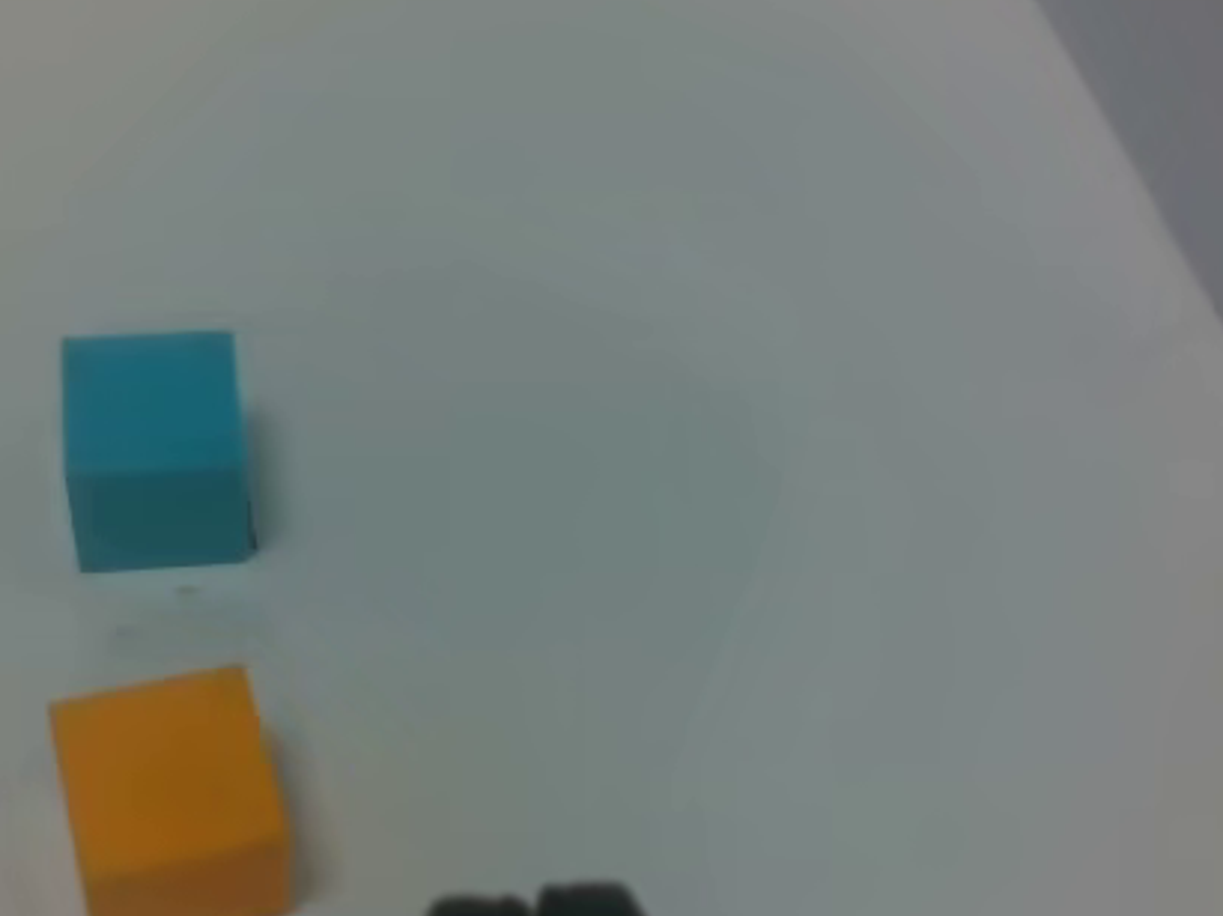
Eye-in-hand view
Would the blue cube near <156, 422> go between two walls 5 centimetres apart? (yes/no)
=> yes
What's farther from the viewpoint: the blue cube near <156, 422> or the small plain orange cube near <183, 836>?
=> blue cube
